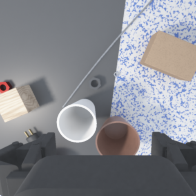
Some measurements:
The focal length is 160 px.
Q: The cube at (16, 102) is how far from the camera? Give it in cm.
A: 32.5 cm
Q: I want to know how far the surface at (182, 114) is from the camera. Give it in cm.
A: 36.8 cm
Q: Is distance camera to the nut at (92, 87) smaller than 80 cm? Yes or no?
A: yes
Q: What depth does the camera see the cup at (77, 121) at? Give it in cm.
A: 35.4 cm
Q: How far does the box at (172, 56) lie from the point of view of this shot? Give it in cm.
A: 29.7 cm
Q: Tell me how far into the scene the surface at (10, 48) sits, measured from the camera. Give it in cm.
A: 36.1 cm
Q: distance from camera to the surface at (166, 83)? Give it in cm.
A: 35.7 cm
